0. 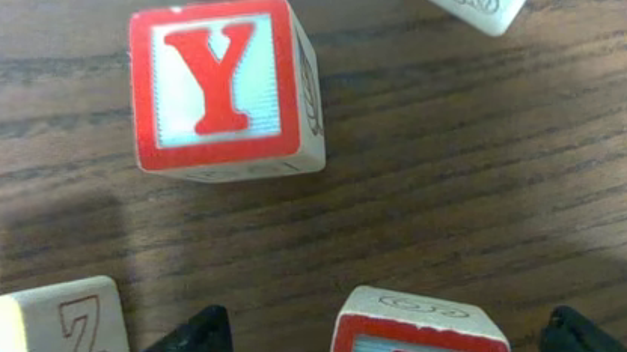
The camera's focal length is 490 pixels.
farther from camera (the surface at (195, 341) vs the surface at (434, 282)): The surface at (434, 282)
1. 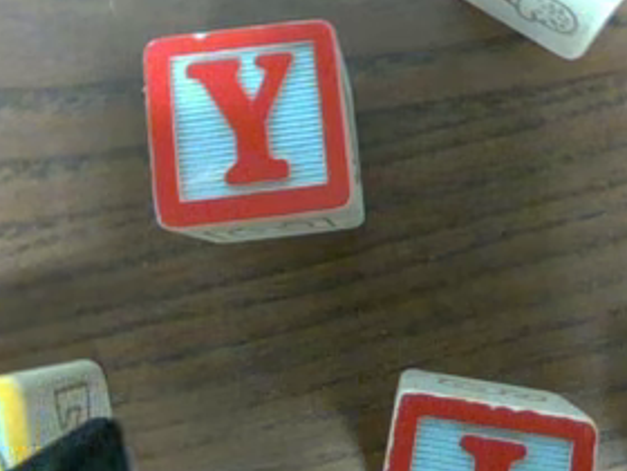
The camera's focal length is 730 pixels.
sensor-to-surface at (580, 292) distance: 13.2 cm
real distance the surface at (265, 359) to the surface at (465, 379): 3.8 cm
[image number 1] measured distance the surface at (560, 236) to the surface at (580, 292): 1.1 cm
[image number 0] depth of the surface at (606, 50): 10.7 cm
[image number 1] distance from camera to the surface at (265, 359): 13.9 cm
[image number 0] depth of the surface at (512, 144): 10.9 cm
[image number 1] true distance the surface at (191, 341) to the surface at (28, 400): 3.4 cm
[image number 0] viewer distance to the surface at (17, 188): 12.9 cm
